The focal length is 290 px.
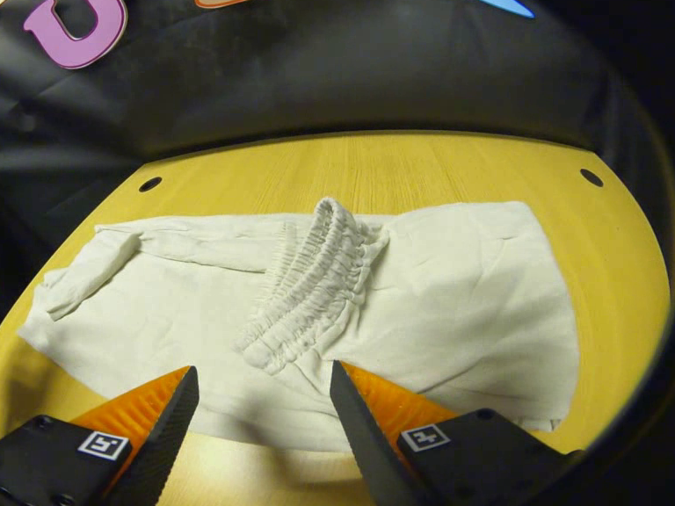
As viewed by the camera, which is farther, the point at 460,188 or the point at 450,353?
the point at 460,188

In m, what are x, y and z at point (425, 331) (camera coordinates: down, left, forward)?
(0.057, -0.061, 0.173)

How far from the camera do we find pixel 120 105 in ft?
1.195

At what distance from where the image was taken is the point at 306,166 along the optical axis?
0.422 metres

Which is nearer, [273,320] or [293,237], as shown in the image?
[273,320]

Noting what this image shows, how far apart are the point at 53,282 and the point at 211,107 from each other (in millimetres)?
460

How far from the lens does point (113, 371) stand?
18.1 centimetres

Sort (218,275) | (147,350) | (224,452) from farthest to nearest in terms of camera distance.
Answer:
(218,275), (147,350), (224,452)

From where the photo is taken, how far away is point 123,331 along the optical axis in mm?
217

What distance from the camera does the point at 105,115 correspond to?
36.8 centimetres

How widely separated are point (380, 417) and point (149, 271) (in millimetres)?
311

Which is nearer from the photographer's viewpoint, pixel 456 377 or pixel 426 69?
pixel 456 377

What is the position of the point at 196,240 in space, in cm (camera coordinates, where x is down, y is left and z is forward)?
(-1.7, 16.3, 29.7)

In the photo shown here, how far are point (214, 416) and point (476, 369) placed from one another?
7.20 inches

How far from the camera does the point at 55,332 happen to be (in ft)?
0.688

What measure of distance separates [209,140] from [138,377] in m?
0.515

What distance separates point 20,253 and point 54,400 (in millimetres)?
903

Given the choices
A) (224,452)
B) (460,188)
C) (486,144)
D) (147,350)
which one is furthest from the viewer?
(486,144)

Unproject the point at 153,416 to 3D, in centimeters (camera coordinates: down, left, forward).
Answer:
(7.4, 6.5, 7.4)

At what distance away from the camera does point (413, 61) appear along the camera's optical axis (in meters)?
0.352

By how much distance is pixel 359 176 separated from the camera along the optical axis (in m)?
0.388

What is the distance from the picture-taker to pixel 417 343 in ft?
0.544

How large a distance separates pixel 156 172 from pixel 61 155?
295mm
